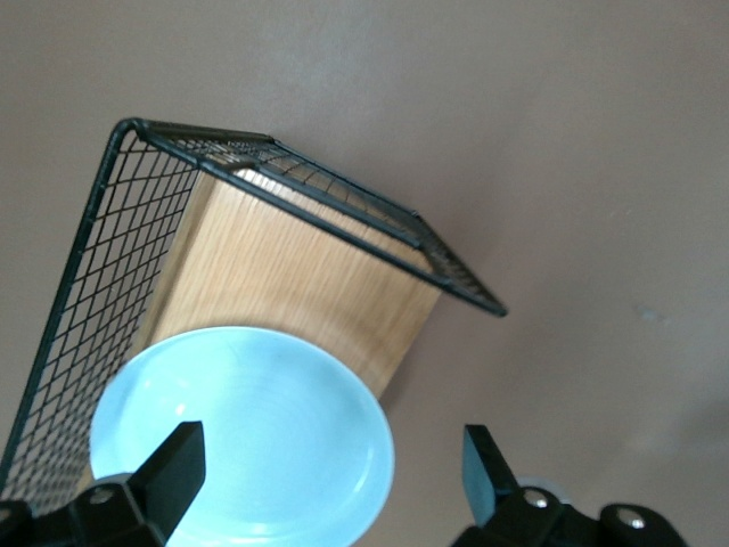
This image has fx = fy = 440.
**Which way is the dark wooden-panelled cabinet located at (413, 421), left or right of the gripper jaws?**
I can't find the dark wooden-panelled cabinet in this picture.

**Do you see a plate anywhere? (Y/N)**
Y

